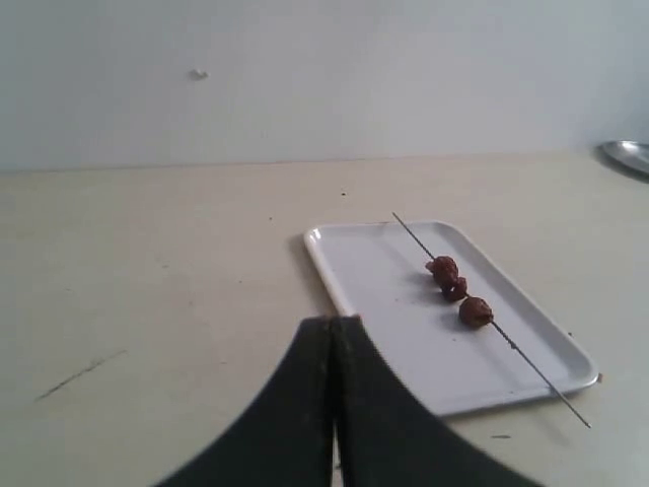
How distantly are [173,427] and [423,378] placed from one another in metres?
0.182

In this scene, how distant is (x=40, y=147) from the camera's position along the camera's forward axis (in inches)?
22.82

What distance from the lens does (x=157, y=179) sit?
24.66 inches

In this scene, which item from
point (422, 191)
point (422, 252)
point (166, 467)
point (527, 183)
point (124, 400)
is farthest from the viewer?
point (527, 183)

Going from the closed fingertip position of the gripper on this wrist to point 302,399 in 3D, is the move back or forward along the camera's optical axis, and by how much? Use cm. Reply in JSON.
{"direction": "back", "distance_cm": 3.9}

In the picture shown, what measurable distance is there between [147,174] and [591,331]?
525mm

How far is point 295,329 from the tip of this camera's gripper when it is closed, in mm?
304

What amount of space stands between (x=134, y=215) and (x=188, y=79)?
0.181 m

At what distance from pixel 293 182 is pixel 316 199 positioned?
54 mm

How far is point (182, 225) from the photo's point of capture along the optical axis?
53.8cm

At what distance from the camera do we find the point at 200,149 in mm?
661

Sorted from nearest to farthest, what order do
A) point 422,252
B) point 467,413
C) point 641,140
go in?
point 467,413 → point 422,252 → point 641,140

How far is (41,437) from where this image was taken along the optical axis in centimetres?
30.4

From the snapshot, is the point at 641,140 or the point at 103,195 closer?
the point at 103,195

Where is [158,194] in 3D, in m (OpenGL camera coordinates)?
(-0.194, 0.032, -0.592)

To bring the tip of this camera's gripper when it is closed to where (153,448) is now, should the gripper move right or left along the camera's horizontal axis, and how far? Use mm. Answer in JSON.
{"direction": "left", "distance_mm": 105}

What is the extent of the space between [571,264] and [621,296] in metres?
0.061

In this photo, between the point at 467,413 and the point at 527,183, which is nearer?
the point at 467,413

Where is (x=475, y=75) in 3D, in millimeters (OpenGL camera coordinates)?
(232, 221, -764)

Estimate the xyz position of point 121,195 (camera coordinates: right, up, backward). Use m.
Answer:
(-0.232, 0.030, -0.578)

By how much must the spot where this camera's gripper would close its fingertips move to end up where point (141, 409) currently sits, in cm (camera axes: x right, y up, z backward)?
(-12.1, -9.2, -21.1)

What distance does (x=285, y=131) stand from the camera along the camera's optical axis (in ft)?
2.277

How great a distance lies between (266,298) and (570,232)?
16.50 inches

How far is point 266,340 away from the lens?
40.0 cm

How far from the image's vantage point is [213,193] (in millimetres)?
614

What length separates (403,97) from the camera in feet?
2.417

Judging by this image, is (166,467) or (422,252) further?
(422,252)
